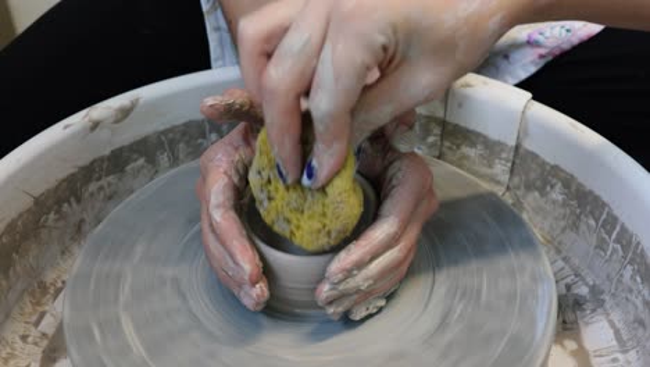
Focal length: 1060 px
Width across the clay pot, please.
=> 8.5cm
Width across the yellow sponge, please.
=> 7.2cm
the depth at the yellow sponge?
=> 64.1cm
